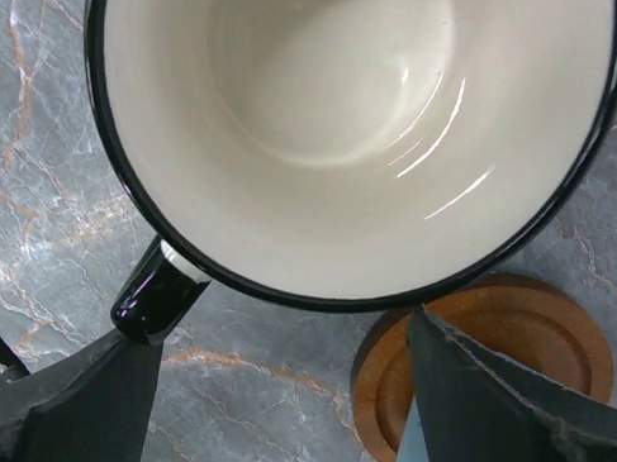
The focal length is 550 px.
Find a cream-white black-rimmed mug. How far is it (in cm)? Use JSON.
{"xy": [351, 108], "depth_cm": 17.9}
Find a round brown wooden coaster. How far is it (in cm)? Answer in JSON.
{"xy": [516, 336], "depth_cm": 21.9}
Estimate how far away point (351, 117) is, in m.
0.18
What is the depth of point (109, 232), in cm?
21.4
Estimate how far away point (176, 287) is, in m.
0.12
